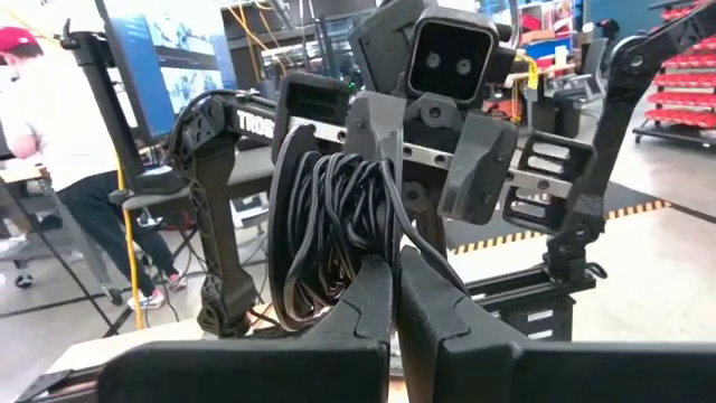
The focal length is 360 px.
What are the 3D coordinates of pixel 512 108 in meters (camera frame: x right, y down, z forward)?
(1.801, -1.148, 4.283)

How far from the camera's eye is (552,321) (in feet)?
2.105

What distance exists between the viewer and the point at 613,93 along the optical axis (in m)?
0.496

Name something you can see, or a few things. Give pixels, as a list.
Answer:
- coiled cord (330, 224)

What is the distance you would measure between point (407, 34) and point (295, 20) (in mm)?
4943

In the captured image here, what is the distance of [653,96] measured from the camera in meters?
3.222

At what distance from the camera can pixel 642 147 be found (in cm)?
329.7

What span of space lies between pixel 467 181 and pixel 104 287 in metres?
3.037

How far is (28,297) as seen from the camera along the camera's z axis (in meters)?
2.858

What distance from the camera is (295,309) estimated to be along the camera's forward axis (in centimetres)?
12.3

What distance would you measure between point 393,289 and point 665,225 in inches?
103.92

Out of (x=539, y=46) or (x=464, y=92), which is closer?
(x=464, y=92)

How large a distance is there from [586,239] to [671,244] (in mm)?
1826

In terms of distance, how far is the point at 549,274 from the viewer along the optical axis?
2.203 feet

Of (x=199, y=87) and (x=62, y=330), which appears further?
(x=62, y=330)

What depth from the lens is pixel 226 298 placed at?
569mm

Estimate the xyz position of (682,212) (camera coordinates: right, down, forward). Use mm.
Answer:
(1934, 44, 2154)

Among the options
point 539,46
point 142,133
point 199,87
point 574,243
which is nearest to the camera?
point 574,243
